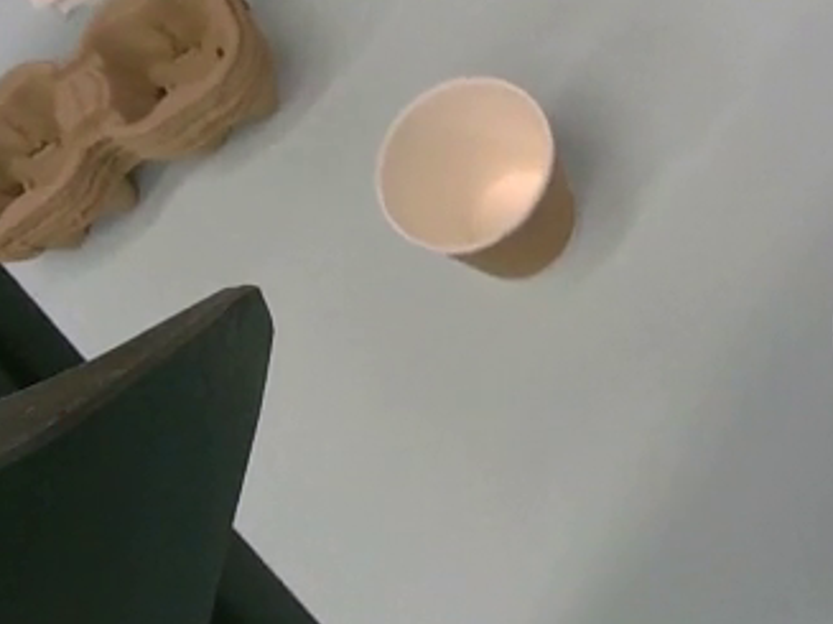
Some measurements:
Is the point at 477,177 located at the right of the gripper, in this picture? No.
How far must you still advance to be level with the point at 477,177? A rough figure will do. Around 25 cm.
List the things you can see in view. A tan paper cup, a brown molded-pulp carrier, part of a dark gripper, a bit of something white at the top left edge, and a pale grey surface.
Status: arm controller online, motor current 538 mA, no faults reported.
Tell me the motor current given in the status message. The motor current is 538 mA.
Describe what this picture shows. An empty paper cup stands on a pale grey surface near a brown molded-pulp carrier, with part of a dark gripper at the lower left.
